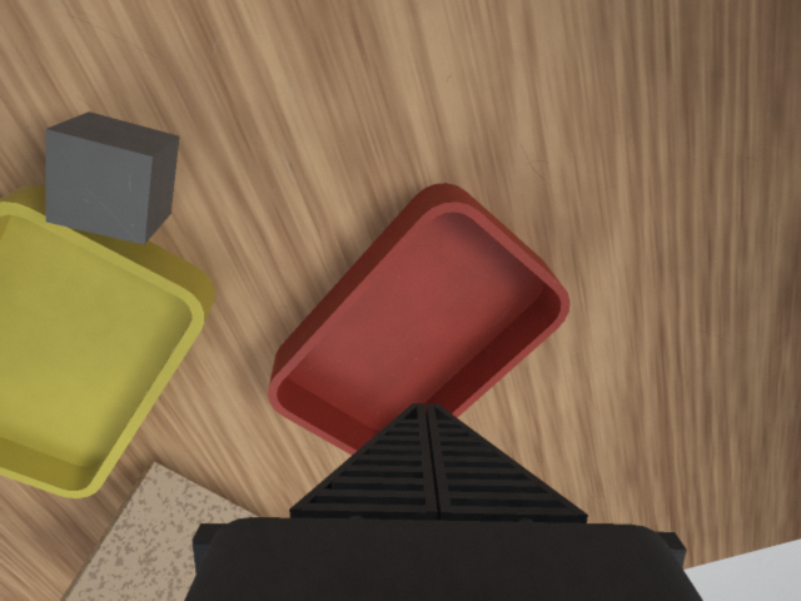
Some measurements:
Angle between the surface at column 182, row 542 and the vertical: 38 degrees
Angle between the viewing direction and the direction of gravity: 29 degrees
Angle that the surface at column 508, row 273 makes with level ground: 0 degrees
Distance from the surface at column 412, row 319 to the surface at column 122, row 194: 14.0 cm
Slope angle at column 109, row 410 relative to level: 0 degrees
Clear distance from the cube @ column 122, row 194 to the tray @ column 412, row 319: 7.8 cm
